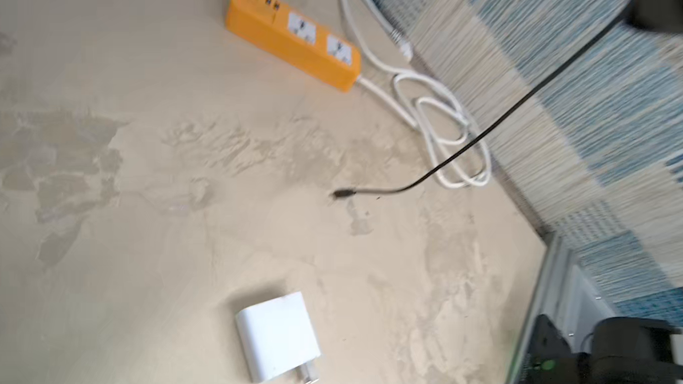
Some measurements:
Of the two, the orange power strip and the white charger block, the farther is the orange power strip.
The orange power strip at (294, 38) and the white charger block at (278, 336) are 317 mm apart.
The orange power strip is roughly 59 mm across.
